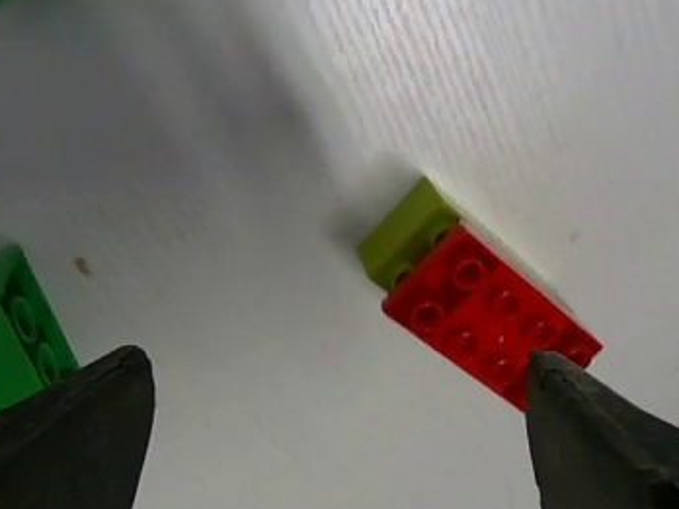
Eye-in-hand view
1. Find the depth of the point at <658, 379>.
286 mm
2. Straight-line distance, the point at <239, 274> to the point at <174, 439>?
66 mm
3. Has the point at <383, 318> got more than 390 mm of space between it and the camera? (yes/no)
no
